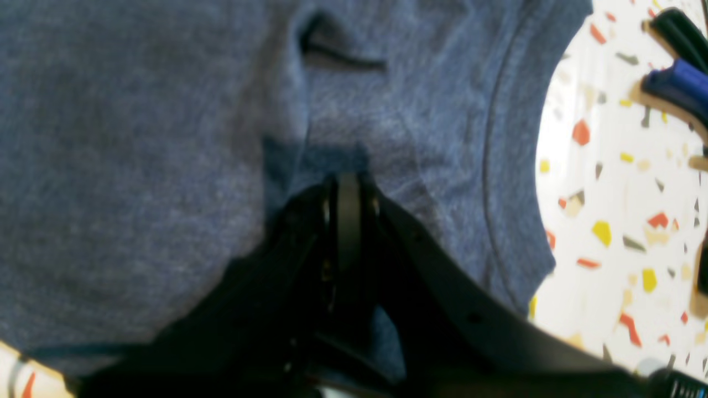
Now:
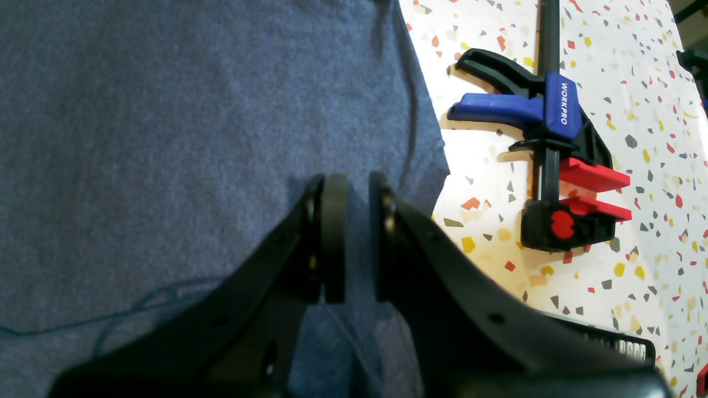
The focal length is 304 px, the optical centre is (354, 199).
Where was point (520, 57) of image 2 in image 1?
out of view
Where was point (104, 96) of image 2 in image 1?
out of view
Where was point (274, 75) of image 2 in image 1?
out of view
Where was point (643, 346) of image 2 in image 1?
out of view
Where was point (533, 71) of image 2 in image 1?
out of view
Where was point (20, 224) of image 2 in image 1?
out of view
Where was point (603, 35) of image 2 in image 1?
out of view
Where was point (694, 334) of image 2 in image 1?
out of view
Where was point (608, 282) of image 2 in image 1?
out of view
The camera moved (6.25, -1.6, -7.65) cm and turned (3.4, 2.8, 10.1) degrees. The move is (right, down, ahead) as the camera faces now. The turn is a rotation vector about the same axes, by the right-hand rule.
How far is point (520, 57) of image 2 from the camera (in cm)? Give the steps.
Match in image 1: out of view, so can't triangulate
Depth ~ 30.4 cm
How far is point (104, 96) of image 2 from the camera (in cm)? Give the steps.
Match in image 1: out of view, so can't triangulate
Depth ~ 19.3 cm
